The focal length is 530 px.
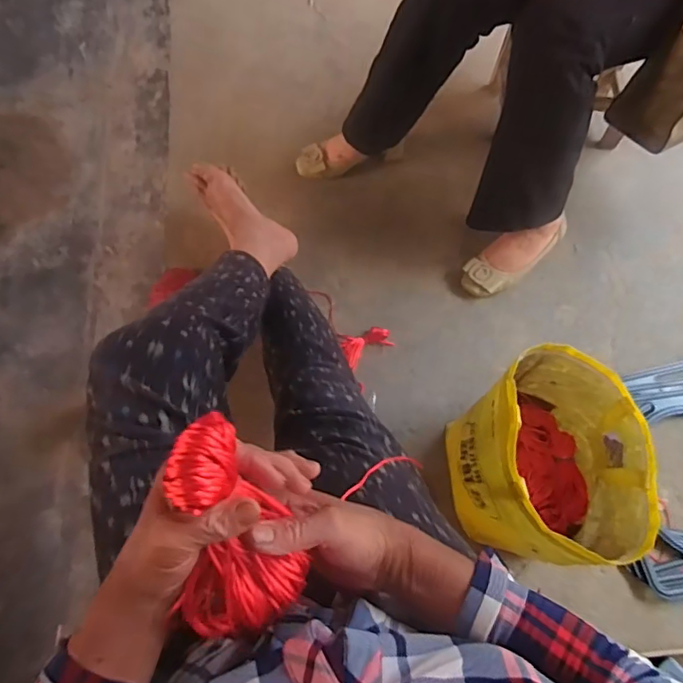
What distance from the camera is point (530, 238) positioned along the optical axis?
1.02m

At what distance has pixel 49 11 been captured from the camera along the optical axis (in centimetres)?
140.1

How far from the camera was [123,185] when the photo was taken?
117.2 cm

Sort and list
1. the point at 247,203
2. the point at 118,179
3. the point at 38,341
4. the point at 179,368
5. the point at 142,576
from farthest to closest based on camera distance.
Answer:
the point at 118,179 → the point at 38,341 → the point at 247,203 → the point at 179,368 → the point at 142,576

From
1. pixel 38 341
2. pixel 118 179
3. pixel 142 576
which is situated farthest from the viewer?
pixel 118 179

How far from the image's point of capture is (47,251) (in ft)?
3.67

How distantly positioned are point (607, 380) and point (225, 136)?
0.92m

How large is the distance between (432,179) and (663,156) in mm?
529

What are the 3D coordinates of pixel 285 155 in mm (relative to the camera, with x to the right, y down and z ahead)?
(-123, -406, 1168)

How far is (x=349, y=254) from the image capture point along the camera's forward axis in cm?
108.4

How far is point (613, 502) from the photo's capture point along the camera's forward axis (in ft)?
2.45

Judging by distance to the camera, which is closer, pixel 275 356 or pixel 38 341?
pixel 275 356

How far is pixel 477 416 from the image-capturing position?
789 mm

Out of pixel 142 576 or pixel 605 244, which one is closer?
pixel 142 576

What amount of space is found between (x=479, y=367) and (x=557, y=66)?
0.49 meters

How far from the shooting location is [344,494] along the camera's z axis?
1.809ft

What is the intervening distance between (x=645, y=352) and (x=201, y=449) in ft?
3.06

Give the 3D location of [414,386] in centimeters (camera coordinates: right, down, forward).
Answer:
(13.2, 8.2, 96.8)

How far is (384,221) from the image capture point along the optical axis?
111.3 cm

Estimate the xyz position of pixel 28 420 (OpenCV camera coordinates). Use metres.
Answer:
(-0.567, 0.142, 0.966)

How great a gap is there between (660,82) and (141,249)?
0.95 m

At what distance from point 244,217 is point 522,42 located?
49.2 centimetres

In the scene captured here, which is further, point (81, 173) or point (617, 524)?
point (81, 173)
